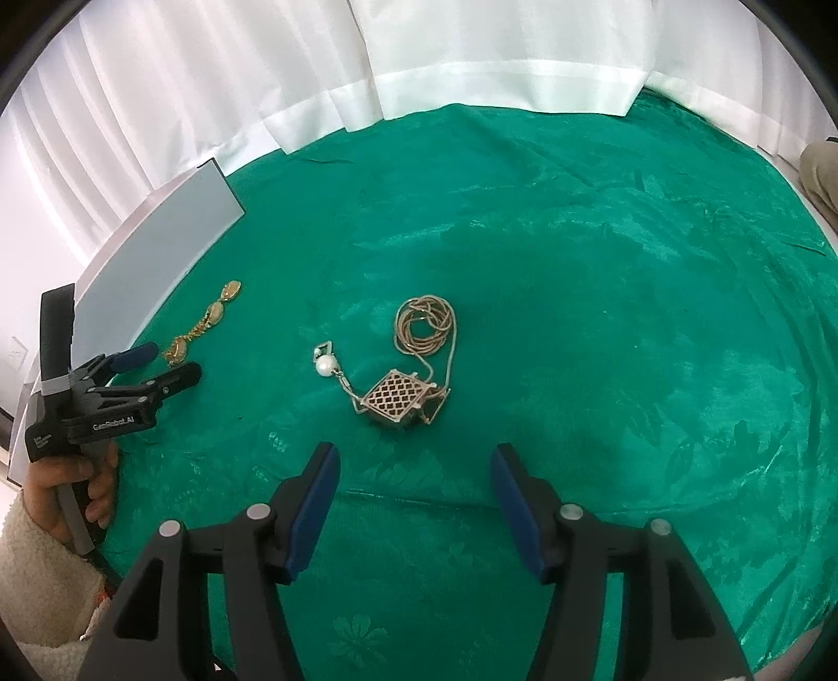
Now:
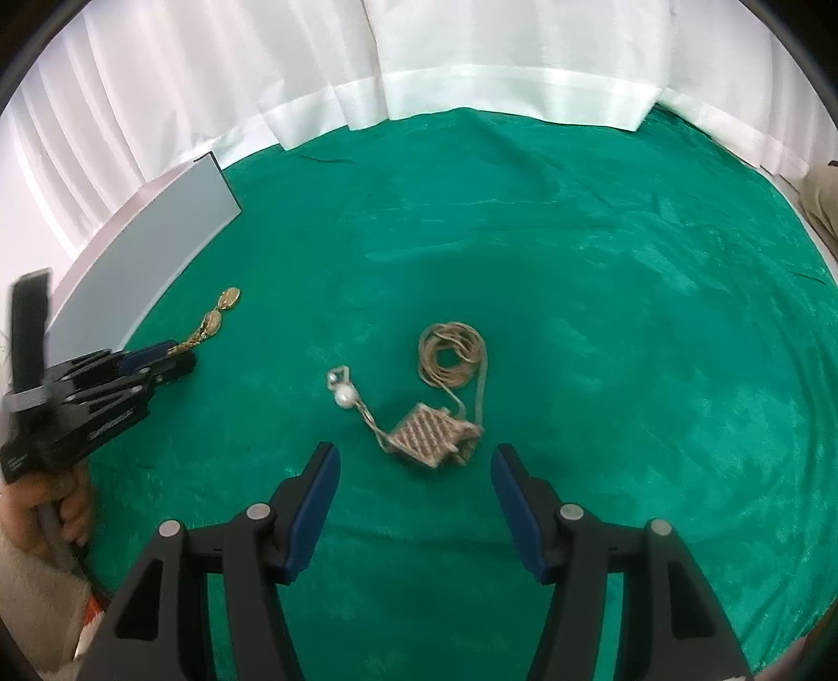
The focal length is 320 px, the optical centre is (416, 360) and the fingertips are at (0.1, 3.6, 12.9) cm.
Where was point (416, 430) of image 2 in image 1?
[386, 392]
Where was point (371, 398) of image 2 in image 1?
[350, 368]
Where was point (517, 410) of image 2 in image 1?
[486, 374]
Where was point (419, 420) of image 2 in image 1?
[390, 384]
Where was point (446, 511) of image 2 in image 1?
[415, 469]
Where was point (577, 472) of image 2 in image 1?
[549, 435]
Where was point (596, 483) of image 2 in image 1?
[568, 445]
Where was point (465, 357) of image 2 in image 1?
[435, 326]
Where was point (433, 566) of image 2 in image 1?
[404, 527]
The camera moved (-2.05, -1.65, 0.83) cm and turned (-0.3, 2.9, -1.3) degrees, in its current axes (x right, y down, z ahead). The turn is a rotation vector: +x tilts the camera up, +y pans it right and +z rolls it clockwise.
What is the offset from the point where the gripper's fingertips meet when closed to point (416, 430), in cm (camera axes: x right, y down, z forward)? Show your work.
Match in image 1: (386, 392)
Lens distortion: small
Corrected for the turn = (386, 392) rotated by (0.3, -2.9, 1.3) degrees = (369, 390)
Disparity in x = 369 - 416 = -47 px
Pixels from centre = 369 - 416 = -47 px
Depth = (focal length * move right - pixels from centre * move ahead) / disparity = (320 * (-2.05) - (-47) * 0.83) / (-47) = (-656 - (-39.01)) / (-47) = -616.99 / (-47) = 13.1 cm
Right of the camera = (x - centre x) * depth / focal length = (416 - 416) * 13.1 / 320 = 0.0 cm
Down from the camera = (y - centre y) * depth / focal length = (430 - 360) * 13.1 / 320 = 2.9 cm
From the fingertips = (right, down, depth) - fingertips = (0.0, 2.9, 13.1) - (0.1, 3.6, 12.9) = (-0.1, -0.7, 0.2) cm
Between the fingers? yes
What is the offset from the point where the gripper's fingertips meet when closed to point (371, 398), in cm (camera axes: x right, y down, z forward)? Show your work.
Match in image 1: (350, 368)
Lens distortion: small
Corrected for the turn = (350, 368) rotated by (0.3, -2.9, 1.3) degrees = (333, 365)
Disparity in x = 333 - 371 = -38 px
Pixels from centre = 333 - 416 = -83 px
Depth = (focal length * move right - pixels from centre * move ahead) / disparity = (320 * (-2.05) - (-83) * 0.83) / (-38) = (-656 - (-68.89)) / (-38) = -587.11 / (-38) = 15.5 cm
Right of the camera = (x - centre x) * depth / focal length = (371 - 416) * 15.5 / 320 = -2.2 cm
Down from the camera = (y - centre y) * depth / focal length = (398 - 360) * 15.5 / 320 = 1.8 cm
From the fingertips = (right, down, depth) - fingertips = (-2.2, 1.8, 15.5) - (0.1, 3.6, 12.9) = (-2.3, -1.8, 2.6) cm
Between the fingers? no
